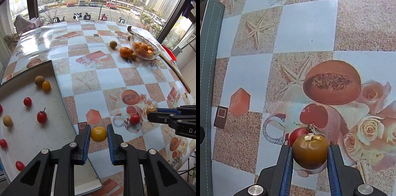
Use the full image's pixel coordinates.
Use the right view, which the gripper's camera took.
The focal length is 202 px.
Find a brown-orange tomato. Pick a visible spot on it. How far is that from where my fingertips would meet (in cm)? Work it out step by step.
Where the fingertips would meet: pixel (310, 156), depth ≈ 12.9 cm
Brown-orange tomato: pixel (310, 151), depth ≈ 11.3 cm
Forward = object depth - fingertip depth = 11.3 - 12.9 = -1.6 cm
Right of the fingertips ≈ 0.0 cm
Down from the fingertips ≈ -0.8 cm
Distance = √(forward² + right² + down²) = √((-1.6)² + 0.0² + (-0.8)²) = 1.8 cm
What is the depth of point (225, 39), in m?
0.246
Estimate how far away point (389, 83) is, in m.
0.160
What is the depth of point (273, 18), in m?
0.221
